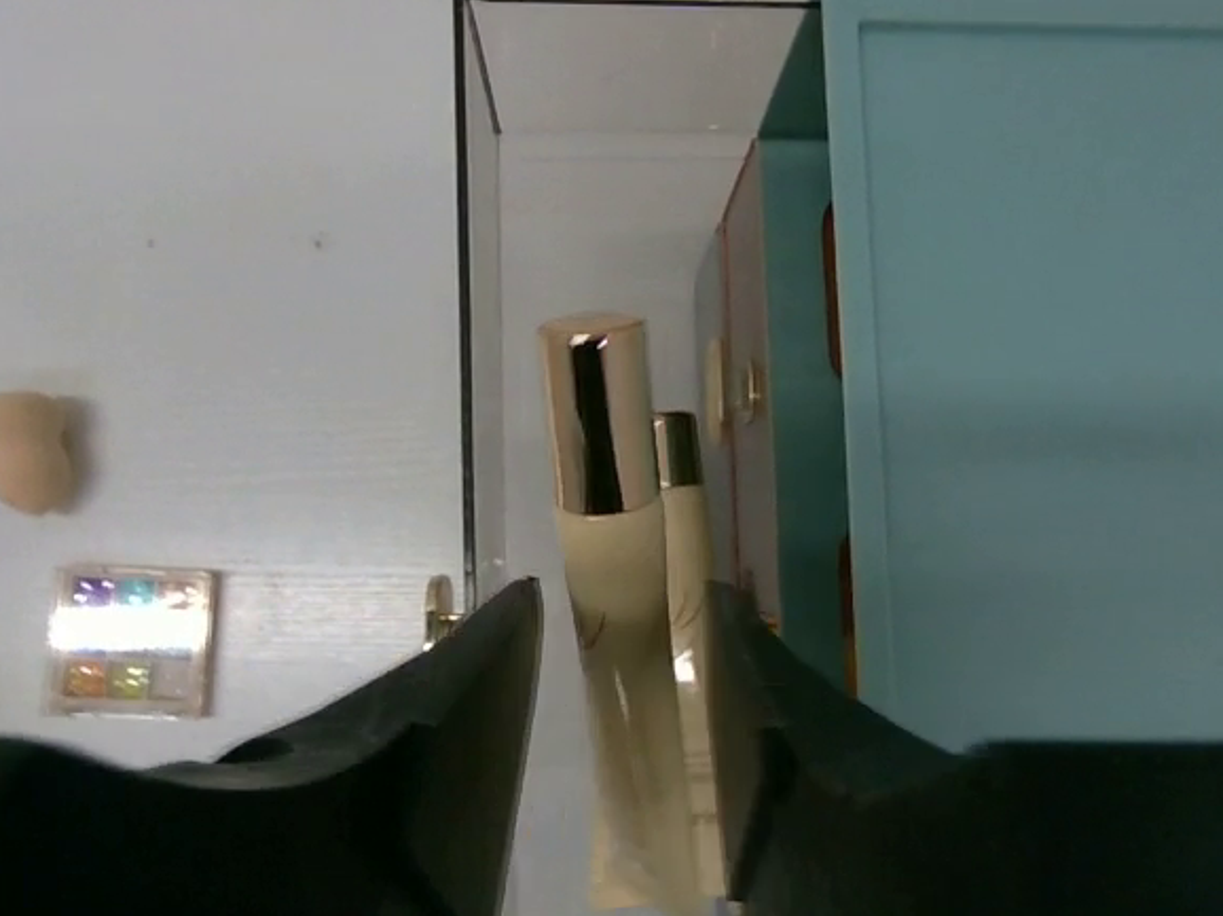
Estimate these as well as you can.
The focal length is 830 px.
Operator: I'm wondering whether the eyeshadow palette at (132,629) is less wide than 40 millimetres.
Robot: Nope.
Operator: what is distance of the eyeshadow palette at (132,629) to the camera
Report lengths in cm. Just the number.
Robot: 39.1
